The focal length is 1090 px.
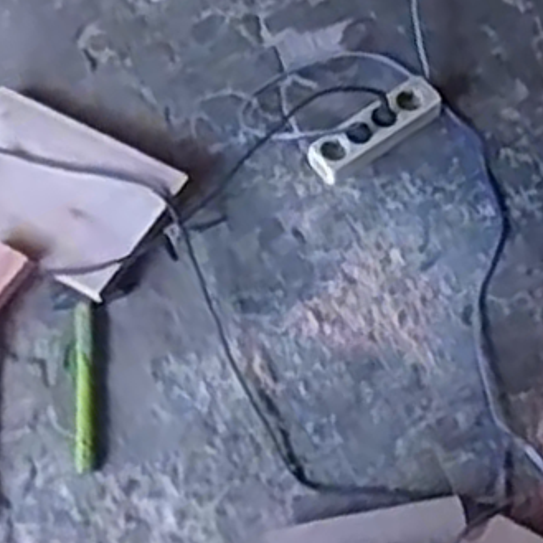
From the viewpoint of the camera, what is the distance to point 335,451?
132.5cm

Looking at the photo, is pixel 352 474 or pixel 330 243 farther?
pixel 330 243

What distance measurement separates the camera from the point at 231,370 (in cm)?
138.7

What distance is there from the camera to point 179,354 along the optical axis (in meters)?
1.400

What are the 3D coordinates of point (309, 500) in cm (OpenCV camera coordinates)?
(4.6, 26.5, 128.8)

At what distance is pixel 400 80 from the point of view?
1.549 meters

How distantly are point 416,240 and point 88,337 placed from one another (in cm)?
44.4

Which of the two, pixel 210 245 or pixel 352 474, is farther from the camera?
pixel 210 245

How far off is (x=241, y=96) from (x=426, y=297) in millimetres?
414

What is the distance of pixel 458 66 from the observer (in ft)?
5.148

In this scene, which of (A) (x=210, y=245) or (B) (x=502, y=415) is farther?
(A) (x=210, y=245)

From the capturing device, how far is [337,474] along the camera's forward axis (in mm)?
1309

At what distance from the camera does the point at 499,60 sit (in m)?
1.569

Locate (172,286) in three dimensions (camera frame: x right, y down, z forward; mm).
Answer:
(-127, 18, 1429)

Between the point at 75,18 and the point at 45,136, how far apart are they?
24.7cm

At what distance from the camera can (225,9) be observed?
1669 millimetres

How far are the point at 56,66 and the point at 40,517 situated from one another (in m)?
0.662

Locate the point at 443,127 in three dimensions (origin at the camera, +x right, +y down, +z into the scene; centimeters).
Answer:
(24.2, -20.2, 151.0)

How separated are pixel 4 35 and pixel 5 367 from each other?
53.6 cm

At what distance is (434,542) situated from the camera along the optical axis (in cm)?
125.2

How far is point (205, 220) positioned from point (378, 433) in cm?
37.2
